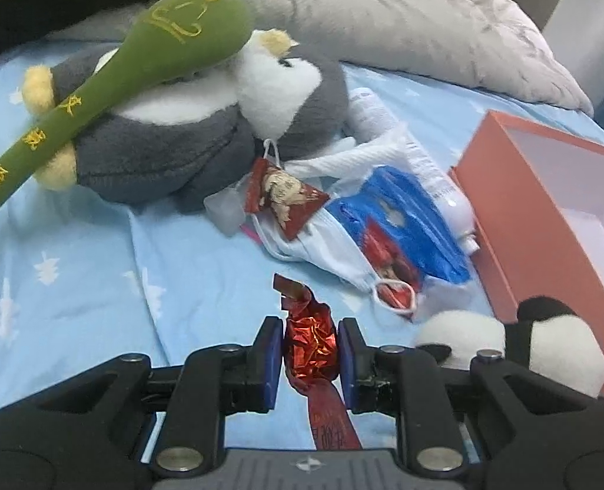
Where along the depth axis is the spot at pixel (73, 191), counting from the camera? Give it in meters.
Roughly 0.345 m.
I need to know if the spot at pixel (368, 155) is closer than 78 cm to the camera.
yes
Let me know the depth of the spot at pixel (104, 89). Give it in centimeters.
Around 29.0 cm.
